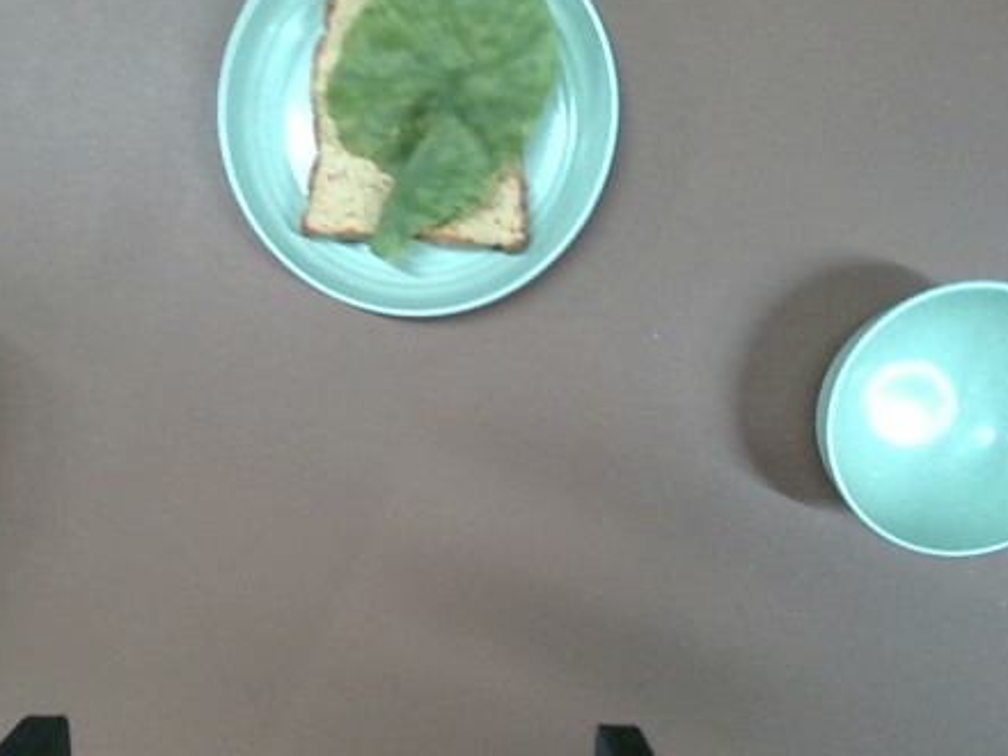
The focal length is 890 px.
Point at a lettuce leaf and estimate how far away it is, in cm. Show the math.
Position in the image: (445, 72)
Edge pixels: (342, 54), (518, 156)
Apparent size = √((518 - 342)² + (156 - 54)²) = 203 px
Real size ≈ 10.0 cm
Depth = focal length × real size / apparent size = 890 × 10.0 / 203 = 43.8 cm
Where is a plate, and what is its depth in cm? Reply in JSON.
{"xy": [269, 138], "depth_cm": 46.2}
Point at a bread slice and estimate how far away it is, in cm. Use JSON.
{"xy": [349, 186], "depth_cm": 45.0}
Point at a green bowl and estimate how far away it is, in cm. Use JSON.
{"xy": [965, 404], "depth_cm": 46.6}
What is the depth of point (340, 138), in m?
0.44
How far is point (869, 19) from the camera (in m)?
0.45
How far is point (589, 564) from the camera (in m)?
0.50
